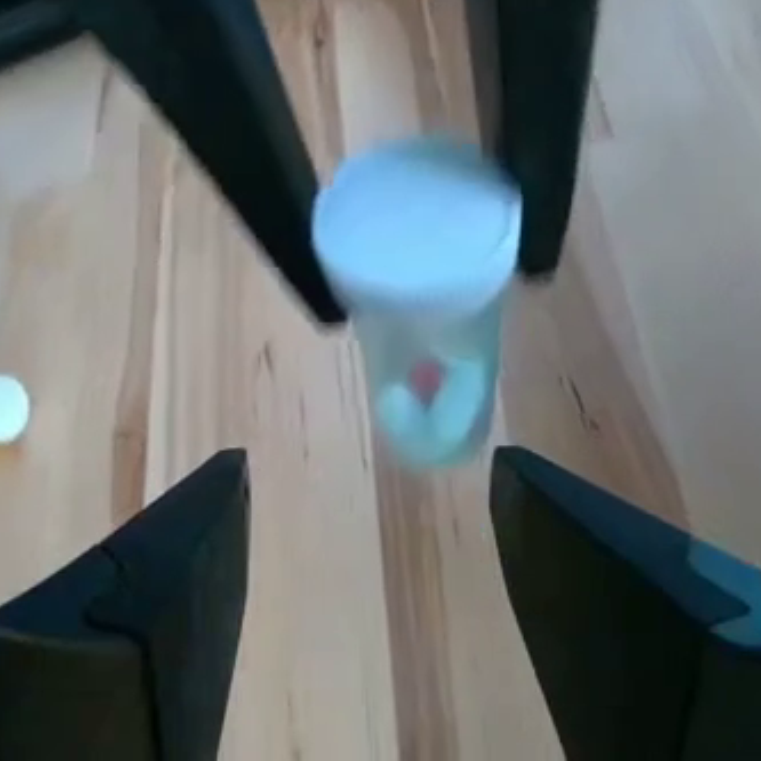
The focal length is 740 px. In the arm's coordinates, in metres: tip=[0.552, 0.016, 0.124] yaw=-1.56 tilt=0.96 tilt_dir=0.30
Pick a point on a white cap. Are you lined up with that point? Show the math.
White cap: at (417, 222)
Going straight down, the gripper lands at: (514, 625)
Error right in the picture ≈ 0.016 m (measured parallel to the ground, though from here the point appears left of the landing spot)
Error up in the picture ≈ 0.013 m
Picture right, in the arm's axes = (cos(yaw), sin(yaw)) = (cos(-1.56), sin(-1.56)) = (0.011, -1.000)
Picture up, in the arm's axes = (-sin(yaw), cos(yaw)) = (1.000, 0.011)
Move = error right × picture right + error up × picture up = 0.016 × (0.011, -1.000) + 0.013 × (1.000, 0.011) = (0.013, -0.016) m
Goal = tip + move = (0.552, 0.016) + (0.013, -0.016) = (0.565, 0.000) m
Distance to move = √(0.013² + (-0.016)²) = 0.021 m
Lined up (within 0.02 m)? 0.021 ≥ 0.02, so no
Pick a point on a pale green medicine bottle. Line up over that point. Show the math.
Pale green medicine bottle: at (435, 398)
Going straight down, the gripper lands at: (514, 625)
Error right in the picture ≈ 0.011 m (measured parallel to the ground, though from here the point appears left of the landing spot)
Error up in the picture ≈ 0.004 m
Picture right, in the arm's axes = (cos(yaw), sin(yaw)) = (cos(-1.56), sin(-1.56)) = (0.011, -1.000)
Picture up, in the arm's axes = (-sin(yaw), cos(yaw)) = (1.000, 0.011)
Move = error right × picture right + error up × picture up = 0.011 × (0.011, -1.000) + 0.004 × (1.000, 0.011) = (0.004, -0.011) m
Goal = tip + move = (0.552, 0.016) + (0.004, -0.011) = (0.556, 0.005) m
Distance to move = √(0.004² + (-0.011)²) = 0.012 m
Lined up already (within 0.02 m)? 0.012 < 0.02, so yes
